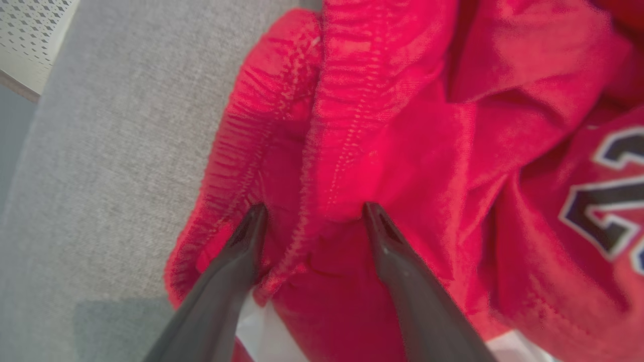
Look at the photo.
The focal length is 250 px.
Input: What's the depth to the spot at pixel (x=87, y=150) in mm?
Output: Roughly 91 mm.
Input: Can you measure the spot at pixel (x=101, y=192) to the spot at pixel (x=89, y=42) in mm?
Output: It comes to 57 mm.
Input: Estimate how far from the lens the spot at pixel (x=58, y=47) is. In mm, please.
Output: Close to 87 mm.
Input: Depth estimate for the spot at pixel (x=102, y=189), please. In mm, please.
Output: 94 mm or so.
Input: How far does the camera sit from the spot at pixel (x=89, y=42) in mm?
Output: 87 mm.
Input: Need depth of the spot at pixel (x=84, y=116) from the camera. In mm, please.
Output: The depth is 90 mm.
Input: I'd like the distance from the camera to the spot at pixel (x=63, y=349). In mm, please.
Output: The camera is 96 mm from the spot at pixel (x=63, y=349).
